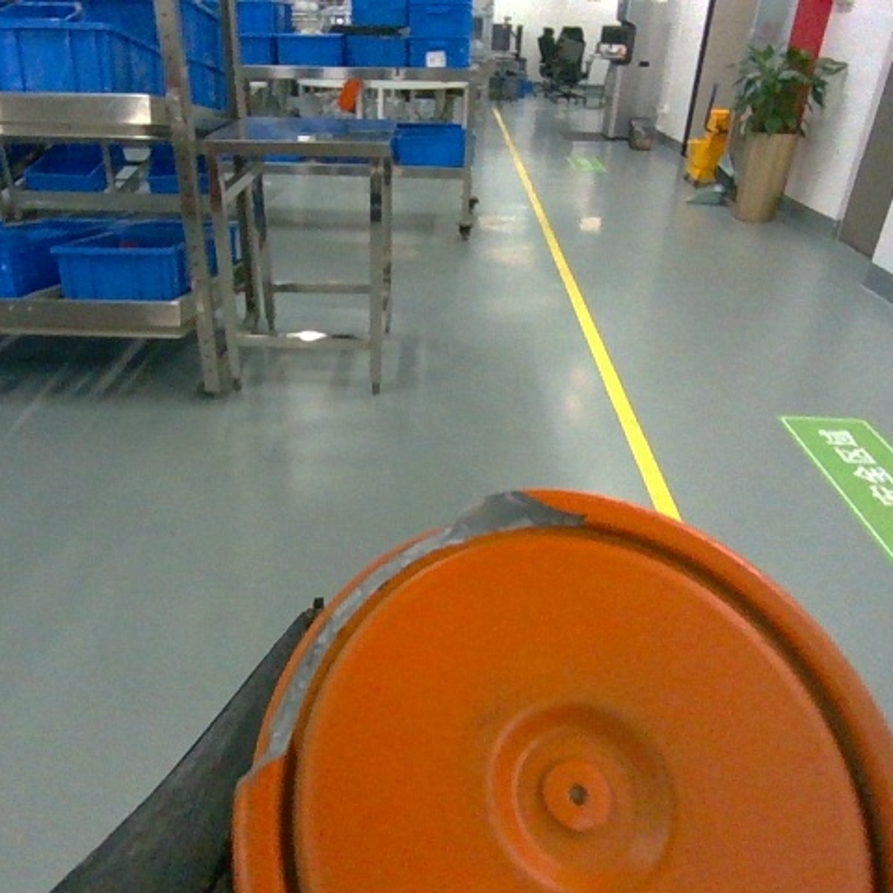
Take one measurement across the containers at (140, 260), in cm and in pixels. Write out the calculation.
True span: about 36.4 cm
Edge pixels: (56, 260), (186, 260)
Apparent span = 186 - 56 = 130 px
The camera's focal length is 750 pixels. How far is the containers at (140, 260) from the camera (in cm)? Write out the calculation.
Distance = focal length * true span / apparent span = 750 * 36.4 / 130 = 210.0 cm
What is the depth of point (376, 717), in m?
0.077
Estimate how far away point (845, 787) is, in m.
0.068
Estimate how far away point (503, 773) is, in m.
0.076
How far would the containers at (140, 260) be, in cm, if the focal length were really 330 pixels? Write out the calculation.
Distance = focal length * true span / apparent span = 330 * 36.4 / 130 = 92.4 cm
